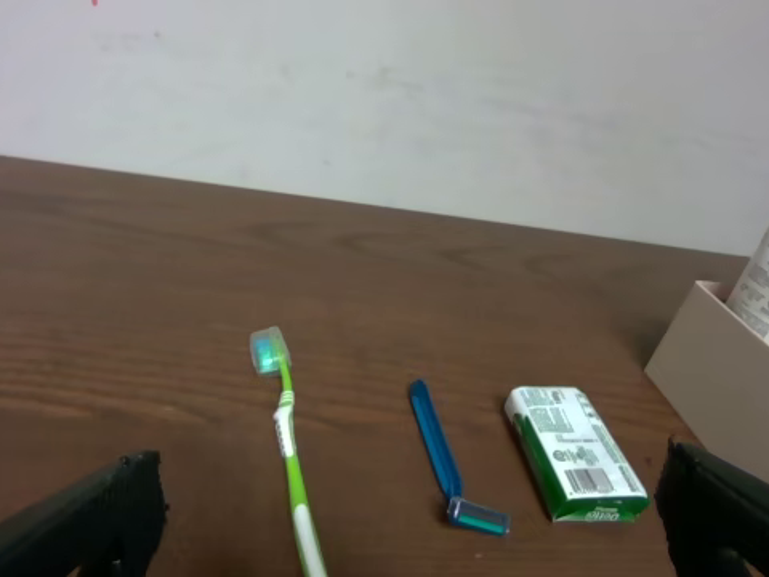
Operator: Were the small green box seen at column 574, row 457 exchanged with an item placed at the very middle of the picture, in which direction, left or right, would the small green box seen at column 574, row 457 be carried?
Robot: left
Operator: To set a cup down right next to the small green box seen at column 574, row 457, which side of the image should it go on, left or right?
Robot: right
